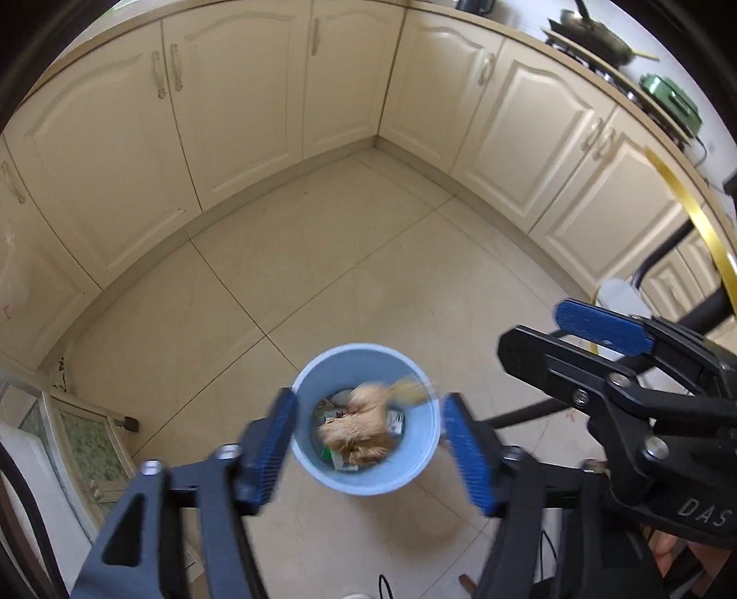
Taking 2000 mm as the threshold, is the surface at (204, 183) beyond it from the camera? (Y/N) N.
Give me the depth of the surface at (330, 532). 52.9 cm.
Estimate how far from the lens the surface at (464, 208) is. 104.4 cm.
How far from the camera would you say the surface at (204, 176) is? 69.7 cm.
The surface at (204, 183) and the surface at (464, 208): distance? 92.1 cm.
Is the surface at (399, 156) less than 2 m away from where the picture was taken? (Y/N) Y.
